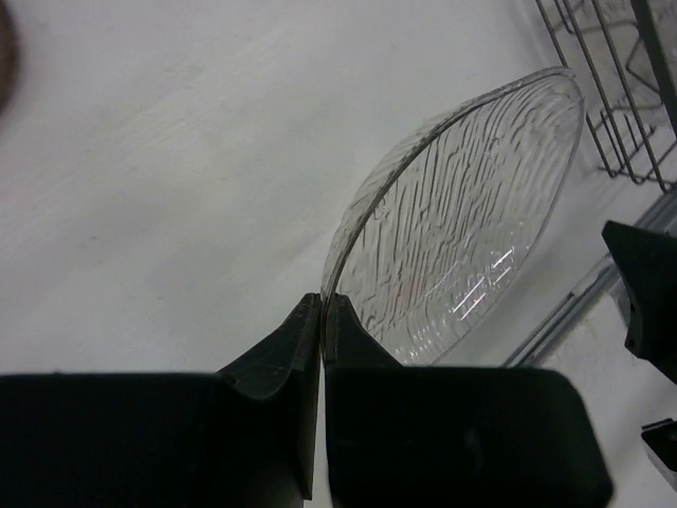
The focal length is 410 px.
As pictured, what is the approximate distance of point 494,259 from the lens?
0.217 meters

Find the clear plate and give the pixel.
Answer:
(465, 213)

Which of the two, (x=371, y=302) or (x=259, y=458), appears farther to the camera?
(x=371, y=302)

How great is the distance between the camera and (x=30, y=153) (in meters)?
0.248

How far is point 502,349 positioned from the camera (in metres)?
0.450

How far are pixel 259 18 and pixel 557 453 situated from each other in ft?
1.069

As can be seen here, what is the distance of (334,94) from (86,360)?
26.3cm

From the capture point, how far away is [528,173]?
0.666 feet

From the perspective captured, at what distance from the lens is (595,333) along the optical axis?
1.664 feet

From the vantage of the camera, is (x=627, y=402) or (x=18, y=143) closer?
(x=18, y=143)

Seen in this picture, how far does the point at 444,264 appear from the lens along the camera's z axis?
8.02 inches

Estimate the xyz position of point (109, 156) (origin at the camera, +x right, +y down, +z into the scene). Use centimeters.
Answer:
(-15.0, -6.7, 26.5)

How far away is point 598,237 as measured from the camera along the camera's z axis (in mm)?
484

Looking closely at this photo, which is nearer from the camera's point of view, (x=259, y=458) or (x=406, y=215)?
(x=259, y=458)

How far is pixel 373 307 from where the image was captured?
0.192m

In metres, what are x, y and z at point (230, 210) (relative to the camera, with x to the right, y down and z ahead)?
(-0.082, -0.036, 0.303)

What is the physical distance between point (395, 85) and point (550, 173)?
0.577 ft

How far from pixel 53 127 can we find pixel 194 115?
84 millimetres
